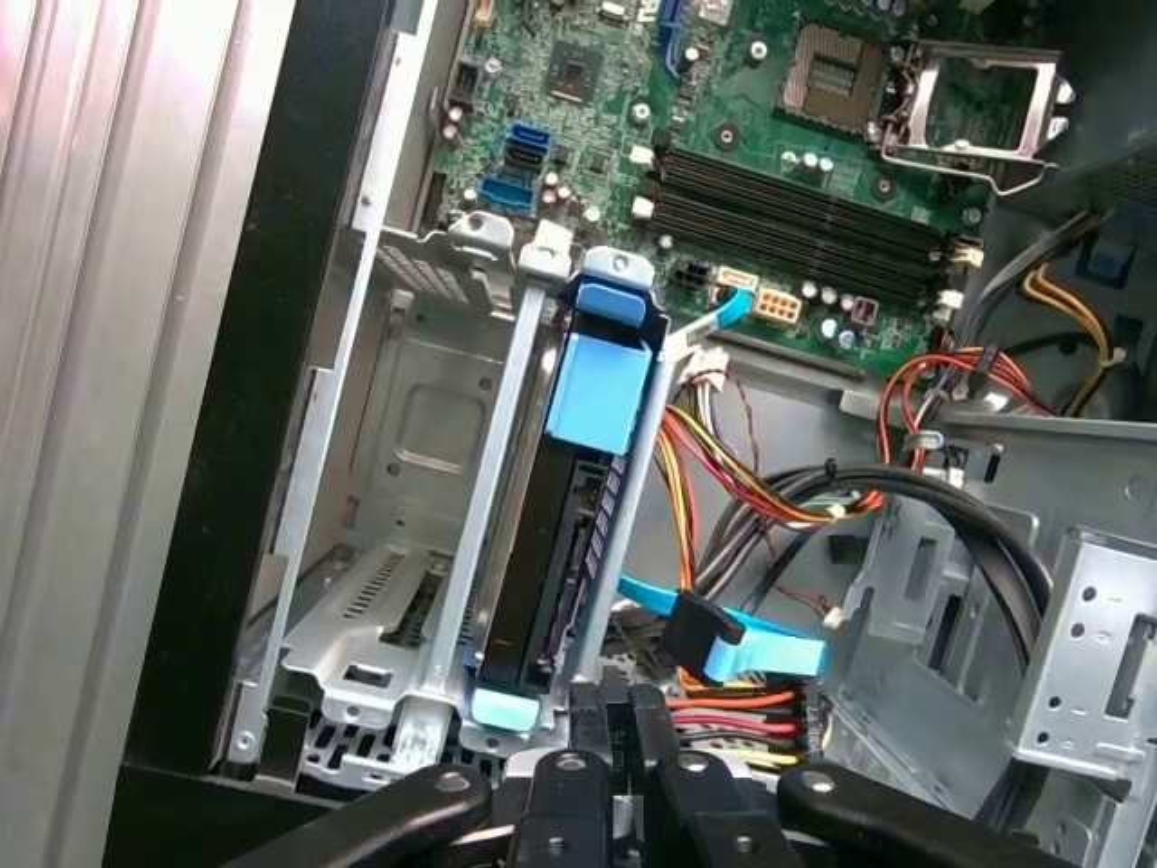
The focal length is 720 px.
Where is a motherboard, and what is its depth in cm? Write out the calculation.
Position in the image: (693, 134)
Edge pixels: (455, 69), (987, 198)
Span in the image = √((987 − 455)² + (198 − 69)²) = 547 px
Real span ≈ 24.7 cm
Depth = focal length × real span / span in the image = 720 × 24.7 / 547 = 32.5 cm
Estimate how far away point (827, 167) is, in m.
0.32
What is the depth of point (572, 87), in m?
0.31
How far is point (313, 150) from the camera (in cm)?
15.4
